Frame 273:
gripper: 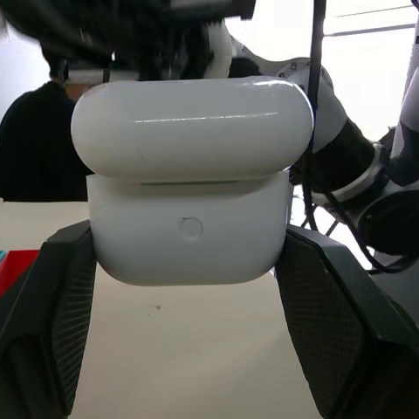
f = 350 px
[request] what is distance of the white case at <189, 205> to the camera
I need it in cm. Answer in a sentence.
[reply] The depth at the white case at <189, 205> is 8.2 cm.
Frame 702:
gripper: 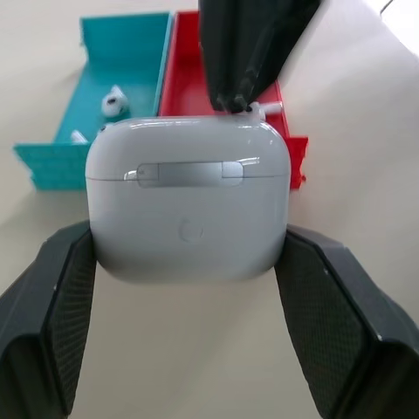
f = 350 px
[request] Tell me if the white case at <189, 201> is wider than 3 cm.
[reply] yes
